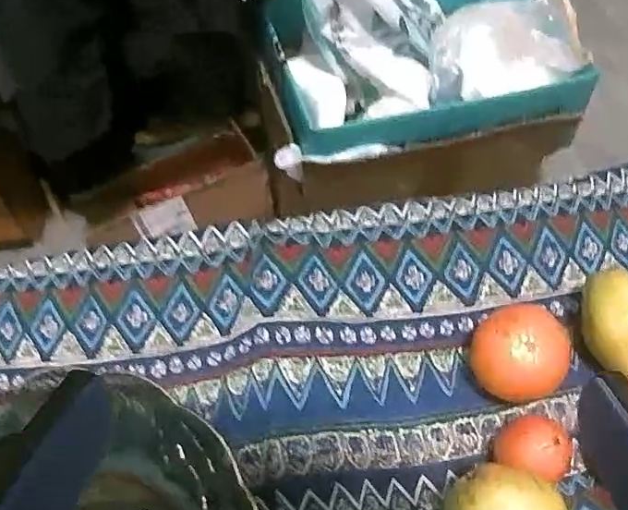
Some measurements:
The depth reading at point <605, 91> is 43 in.
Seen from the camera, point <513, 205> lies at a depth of 16 in.
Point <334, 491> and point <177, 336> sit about 6 in from each other.
